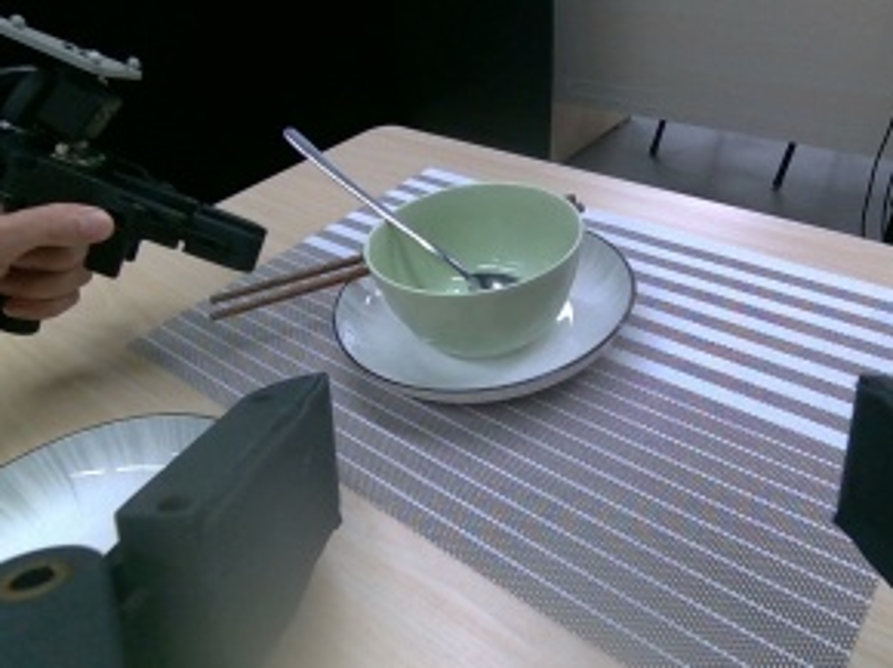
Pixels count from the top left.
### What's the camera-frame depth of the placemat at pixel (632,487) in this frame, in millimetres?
around 321 mm

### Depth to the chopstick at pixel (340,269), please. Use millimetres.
around 426 mm

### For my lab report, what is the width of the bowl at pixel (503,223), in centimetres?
around 11.6 cm

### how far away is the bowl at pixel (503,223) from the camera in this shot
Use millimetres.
around 420 mm

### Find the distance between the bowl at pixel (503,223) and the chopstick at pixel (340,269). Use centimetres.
around 10.8 cm

